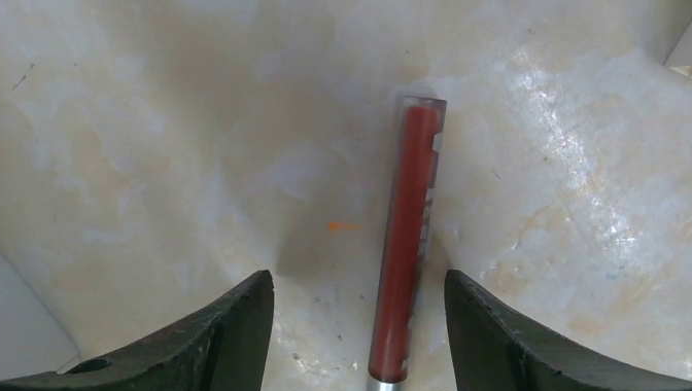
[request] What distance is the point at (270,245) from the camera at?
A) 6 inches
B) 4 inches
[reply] A
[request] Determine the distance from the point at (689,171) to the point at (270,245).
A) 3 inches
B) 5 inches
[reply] B
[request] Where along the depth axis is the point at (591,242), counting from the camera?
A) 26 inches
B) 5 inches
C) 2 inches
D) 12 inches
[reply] B
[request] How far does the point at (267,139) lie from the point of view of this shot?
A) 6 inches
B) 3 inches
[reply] A
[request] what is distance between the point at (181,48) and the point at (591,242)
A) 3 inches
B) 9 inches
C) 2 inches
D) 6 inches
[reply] D
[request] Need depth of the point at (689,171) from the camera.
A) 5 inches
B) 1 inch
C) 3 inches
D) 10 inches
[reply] A
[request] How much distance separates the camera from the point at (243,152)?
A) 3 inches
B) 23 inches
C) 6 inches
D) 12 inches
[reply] C
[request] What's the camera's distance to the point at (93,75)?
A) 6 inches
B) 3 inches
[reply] A
